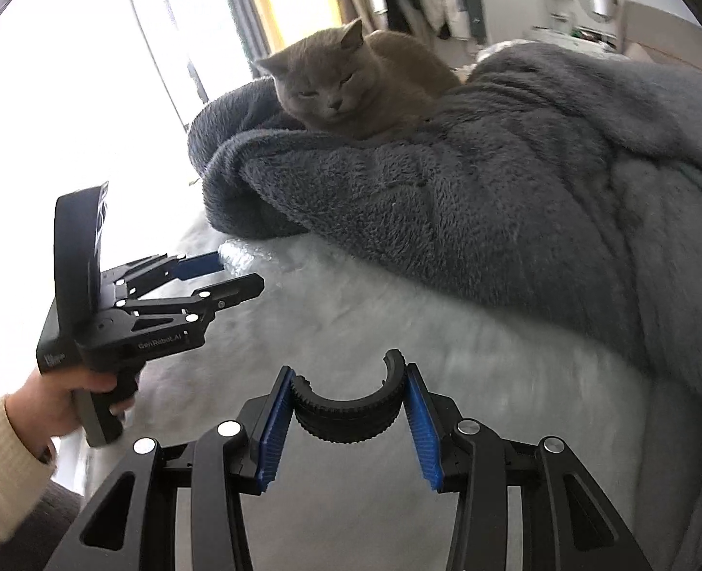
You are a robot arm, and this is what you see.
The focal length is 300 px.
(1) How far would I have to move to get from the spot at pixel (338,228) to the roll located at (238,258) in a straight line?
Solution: Around 8.6 cm, point to point.
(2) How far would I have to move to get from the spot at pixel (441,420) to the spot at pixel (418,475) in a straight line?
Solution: Around 8.9 cm, point to point.
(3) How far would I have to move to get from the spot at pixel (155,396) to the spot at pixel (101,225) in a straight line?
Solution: Around 14.9 cm, point to point.
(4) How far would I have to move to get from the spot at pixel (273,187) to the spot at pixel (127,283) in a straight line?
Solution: Around 14.9 cm, point to point.
